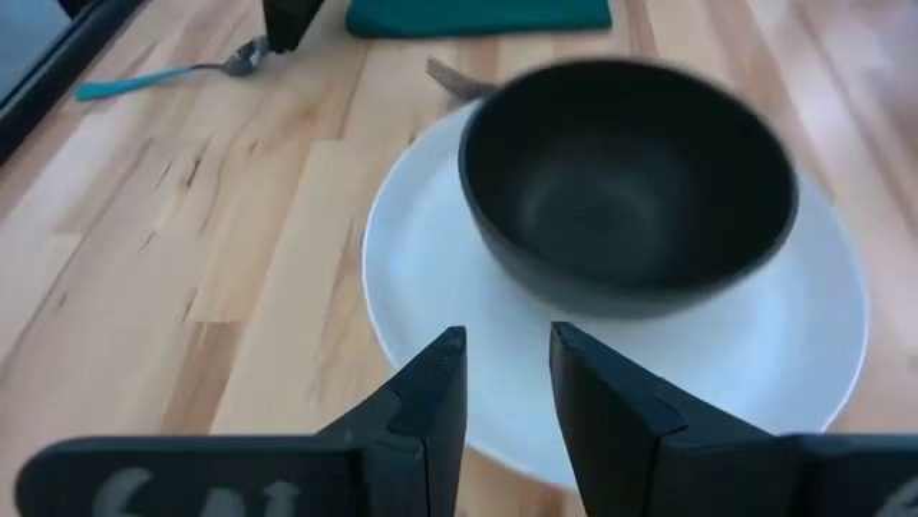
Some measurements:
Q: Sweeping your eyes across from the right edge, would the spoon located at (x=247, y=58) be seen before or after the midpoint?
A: after
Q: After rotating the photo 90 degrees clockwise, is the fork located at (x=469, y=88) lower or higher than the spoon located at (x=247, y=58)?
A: lower
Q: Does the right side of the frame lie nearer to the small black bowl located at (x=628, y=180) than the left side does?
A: yes
